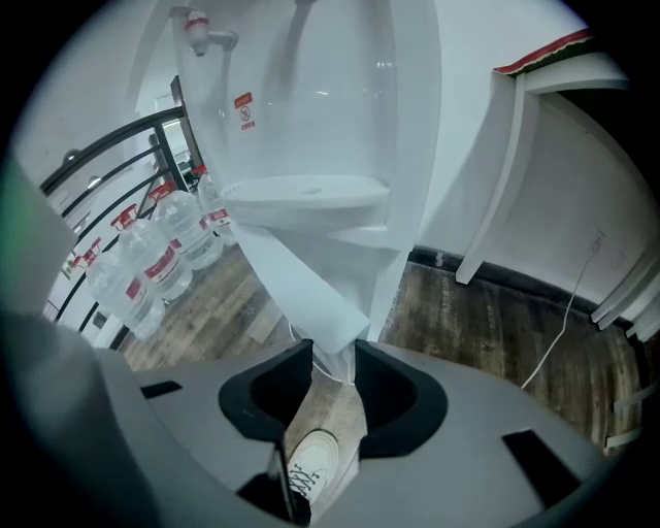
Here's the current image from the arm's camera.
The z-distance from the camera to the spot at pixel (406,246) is 134 millimeters.
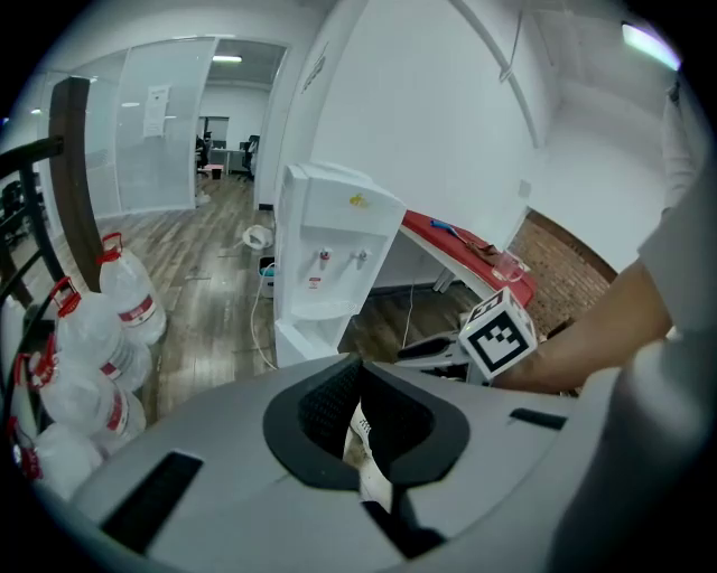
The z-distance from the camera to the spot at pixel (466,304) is 1866 millimeters.
